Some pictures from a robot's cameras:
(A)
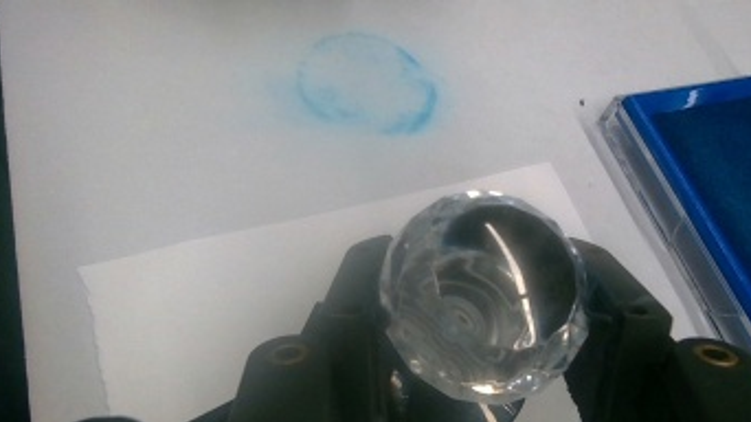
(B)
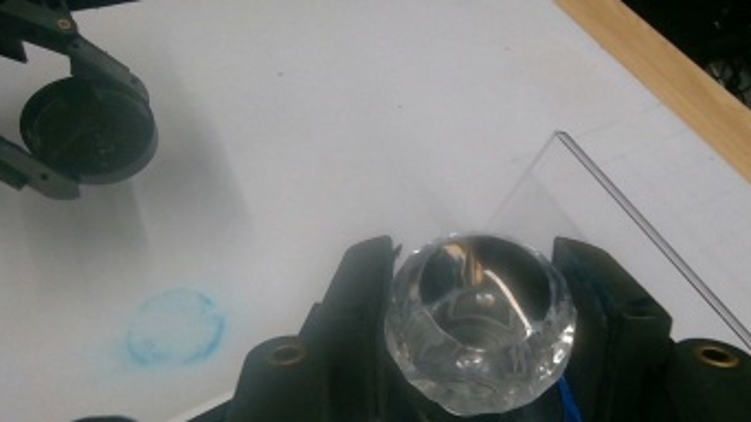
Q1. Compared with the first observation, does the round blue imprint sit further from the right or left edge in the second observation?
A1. right

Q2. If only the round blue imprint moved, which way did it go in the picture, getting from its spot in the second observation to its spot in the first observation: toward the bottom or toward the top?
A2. toward the top

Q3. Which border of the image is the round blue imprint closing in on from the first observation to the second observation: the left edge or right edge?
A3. left edge

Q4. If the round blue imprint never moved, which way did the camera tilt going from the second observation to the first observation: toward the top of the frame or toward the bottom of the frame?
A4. toward the bottom of the frame

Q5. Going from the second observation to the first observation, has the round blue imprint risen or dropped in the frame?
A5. risen

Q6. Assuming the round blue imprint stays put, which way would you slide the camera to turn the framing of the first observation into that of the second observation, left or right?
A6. right

